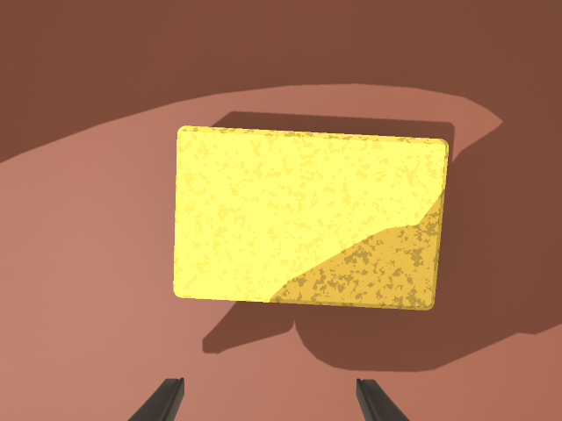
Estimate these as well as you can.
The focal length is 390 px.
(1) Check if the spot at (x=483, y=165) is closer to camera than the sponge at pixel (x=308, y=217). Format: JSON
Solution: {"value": false}
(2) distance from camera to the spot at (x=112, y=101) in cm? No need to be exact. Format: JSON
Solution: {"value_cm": 16}
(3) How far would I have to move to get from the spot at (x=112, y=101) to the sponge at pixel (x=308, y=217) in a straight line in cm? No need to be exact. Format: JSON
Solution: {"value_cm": 9}
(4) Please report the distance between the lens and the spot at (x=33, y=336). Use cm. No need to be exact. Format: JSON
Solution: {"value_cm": 17}
